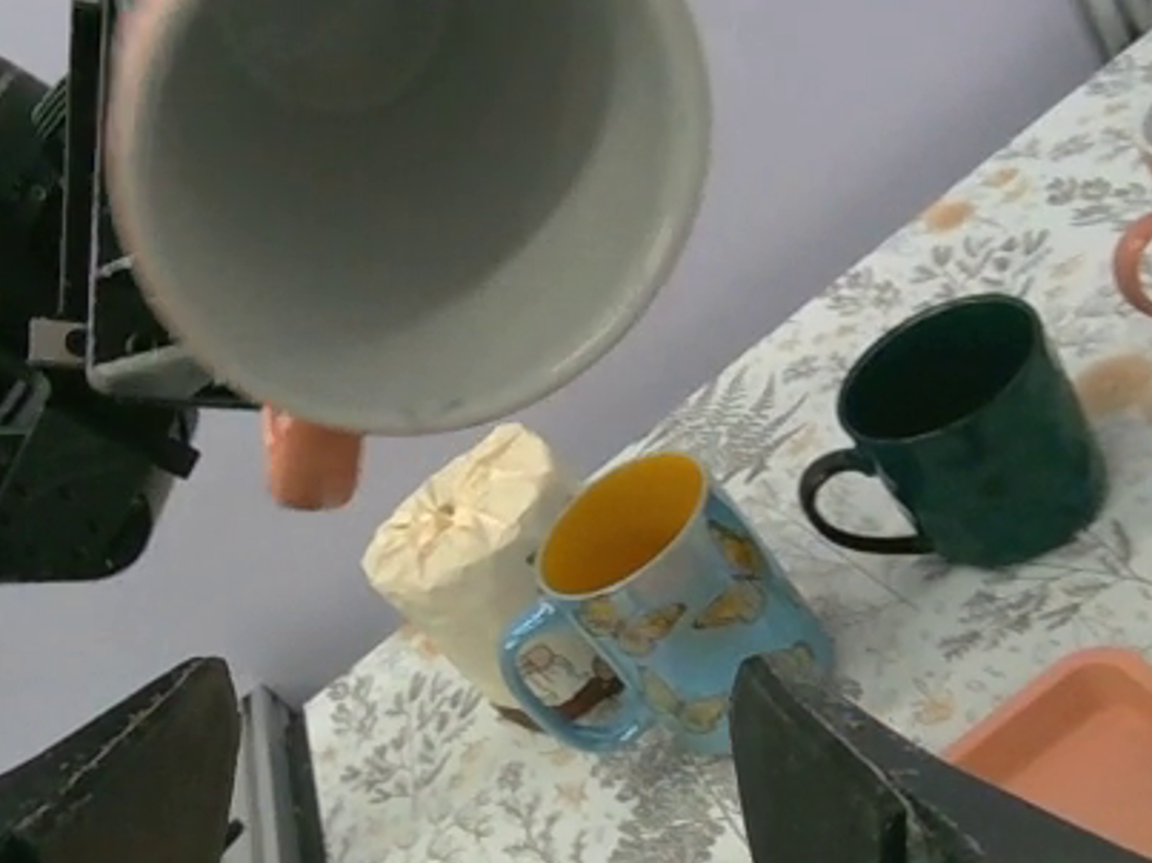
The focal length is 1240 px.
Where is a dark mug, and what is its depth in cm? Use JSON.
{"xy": [953, 355], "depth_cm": 53.4}
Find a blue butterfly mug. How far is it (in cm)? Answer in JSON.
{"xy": [658, 572], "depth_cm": 49.2}
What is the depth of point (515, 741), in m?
0.654
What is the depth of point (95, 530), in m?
0.371
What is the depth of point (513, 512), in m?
0.587
